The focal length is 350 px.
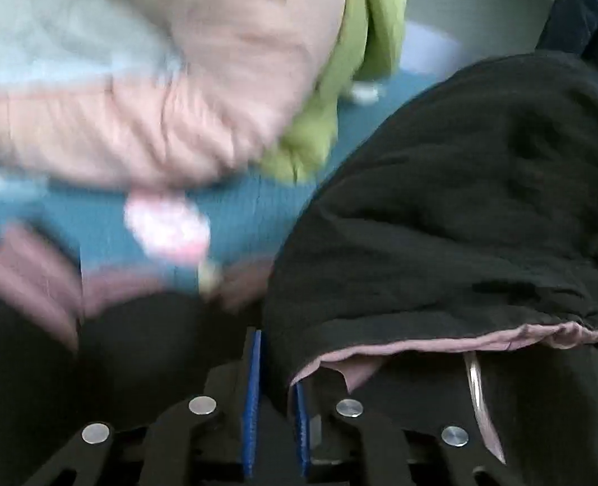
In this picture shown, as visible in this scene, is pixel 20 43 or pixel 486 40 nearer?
pixel 20 43

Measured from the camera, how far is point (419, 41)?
30.93 inches

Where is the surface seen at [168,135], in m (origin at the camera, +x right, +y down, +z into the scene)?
(-0.112, -0.094, 0.274)

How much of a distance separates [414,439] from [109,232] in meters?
0.31

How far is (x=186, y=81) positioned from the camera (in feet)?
0.91

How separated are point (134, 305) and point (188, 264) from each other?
0.322 feet

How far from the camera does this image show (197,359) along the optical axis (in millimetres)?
177

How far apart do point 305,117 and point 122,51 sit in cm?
22.0

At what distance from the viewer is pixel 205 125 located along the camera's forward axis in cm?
27.5

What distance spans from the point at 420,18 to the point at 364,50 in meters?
0.51

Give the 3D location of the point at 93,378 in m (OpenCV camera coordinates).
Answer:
(-0.110, 0.073, 0.151)

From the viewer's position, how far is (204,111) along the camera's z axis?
274mm

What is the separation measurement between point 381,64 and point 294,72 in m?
0.25

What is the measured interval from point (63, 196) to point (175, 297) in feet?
0.72

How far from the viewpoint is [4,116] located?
237mm

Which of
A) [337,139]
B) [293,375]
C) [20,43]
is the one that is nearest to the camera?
[293,375]

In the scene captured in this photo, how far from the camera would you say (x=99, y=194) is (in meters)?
0.32

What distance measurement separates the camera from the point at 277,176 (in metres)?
0.40

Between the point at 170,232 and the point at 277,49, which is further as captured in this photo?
the point at 170,232

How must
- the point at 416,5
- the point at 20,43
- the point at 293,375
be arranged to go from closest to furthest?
1. the point at 293,375
2. the point at 20,43
3. the point at 416,5

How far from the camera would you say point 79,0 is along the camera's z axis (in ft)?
0.76

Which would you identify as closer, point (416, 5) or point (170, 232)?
point (170, 232)

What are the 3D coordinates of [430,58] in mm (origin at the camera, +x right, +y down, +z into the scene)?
(373, -516, 817)
